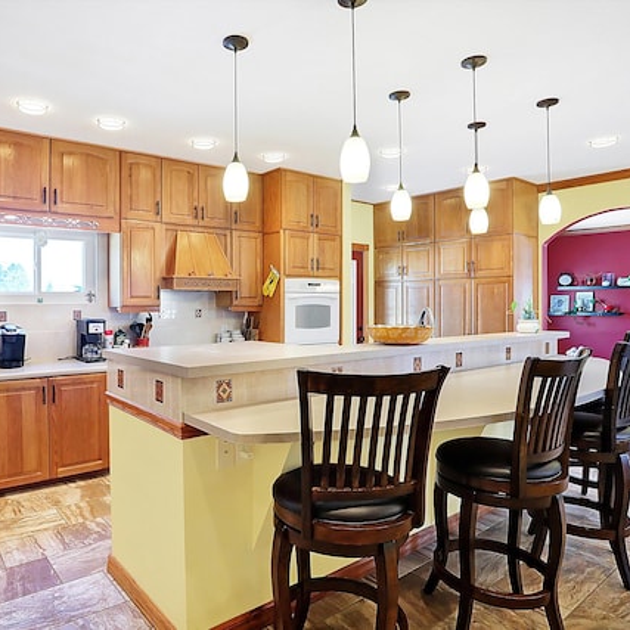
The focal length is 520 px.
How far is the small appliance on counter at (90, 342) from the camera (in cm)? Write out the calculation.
Endpoints: (90, 318), (90, 362)
Real span ≈ 34.8 cm
Span in the image = 362 - 318 = 44 px
Depth = focal length · real span / span in the image = 520 · 34.8 / 44 = 411.3 cm
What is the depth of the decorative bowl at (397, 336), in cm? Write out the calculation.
Endpoints: (371, 334), (431, 335)
Real span ≈ 32.1 cm
Span in the image = √((431 - 371)² + (335 - 334)²) = 60 px
Depth = focal length · real span / span in the image = 520 · 32.1 / 60 = 278.2 cm
